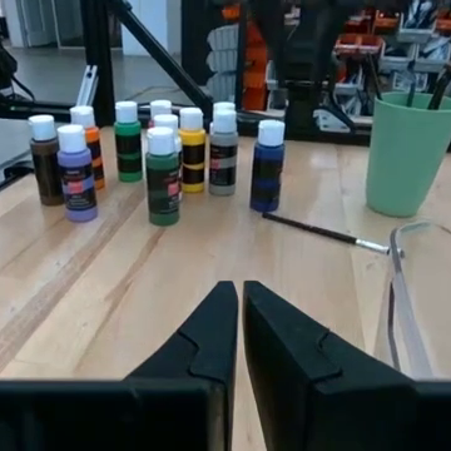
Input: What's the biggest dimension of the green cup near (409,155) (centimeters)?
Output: Maybe 13.8 centimeters.
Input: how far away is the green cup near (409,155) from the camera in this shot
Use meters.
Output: 0.423 meters, roughly.
